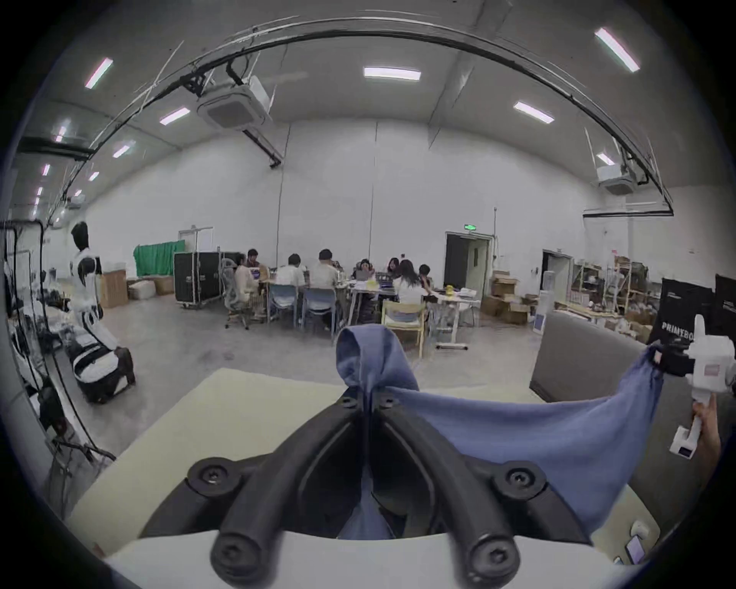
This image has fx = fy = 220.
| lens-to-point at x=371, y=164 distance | 5.3 m |
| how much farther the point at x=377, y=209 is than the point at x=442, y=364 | 3.0 m |
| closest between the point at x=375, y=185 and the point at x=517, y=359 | the point at x=517, y=359 |
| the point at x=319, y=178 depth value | 5.3 m |
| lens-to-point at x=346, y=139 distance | 5.1 m |
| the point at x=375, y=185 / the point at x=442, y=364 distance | 4.8 m |
